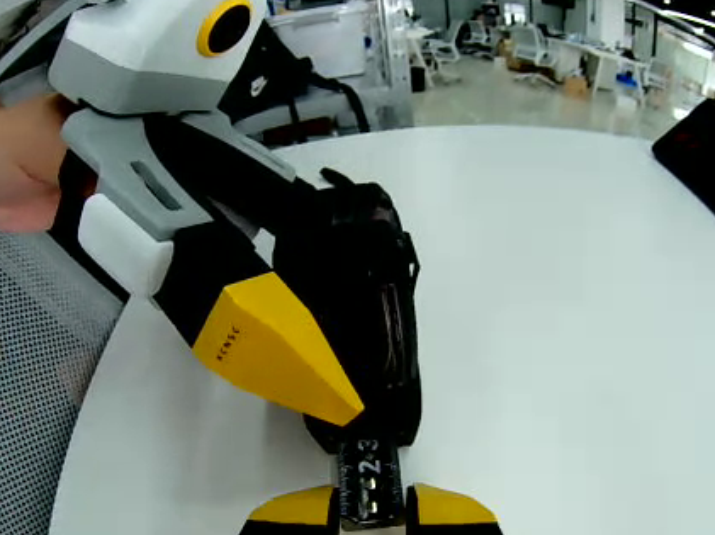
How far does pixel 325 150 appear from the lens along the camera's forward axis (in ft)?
1.356

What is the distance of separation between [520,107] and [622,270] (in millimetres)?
3131

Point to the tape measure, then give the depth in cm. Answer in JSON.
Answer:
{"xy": [369, 484], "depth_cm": 10.6}

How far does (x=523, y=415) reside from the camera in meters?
0.141

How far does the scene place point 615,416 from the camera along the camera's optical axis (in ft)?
0.423

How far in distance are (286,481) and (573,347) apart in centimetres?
15.8

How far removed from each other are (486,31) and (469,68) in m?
1.081

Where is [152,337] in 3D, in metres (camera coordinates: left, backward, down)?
(0.140, -0.212, 0.043)

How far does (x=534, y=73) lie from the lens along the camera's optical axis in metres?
3.479

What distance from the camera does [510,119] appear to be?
246.1 cm

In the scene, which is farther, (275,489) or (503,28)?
(503,28)

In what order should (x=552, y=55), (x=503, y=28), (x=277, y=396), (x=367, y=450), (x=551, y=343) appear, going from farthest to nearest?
(x=503, y=28)
(x=552, y=55)
(x=551, y=343)
(x=367, y=450)
(x=277, y=396)

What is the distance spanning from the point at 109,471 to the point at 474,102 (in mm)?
3385

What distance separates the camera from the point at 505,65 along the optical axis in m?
3.832

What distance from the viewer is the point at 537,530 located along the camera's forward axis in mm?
100

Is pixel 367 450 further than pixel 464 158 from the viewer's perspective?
No

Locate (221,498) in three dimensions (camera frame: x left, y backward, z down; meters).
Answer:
(0.062, -0.127, 0.100)

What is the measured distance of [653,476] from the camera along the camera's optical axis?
10.1cm
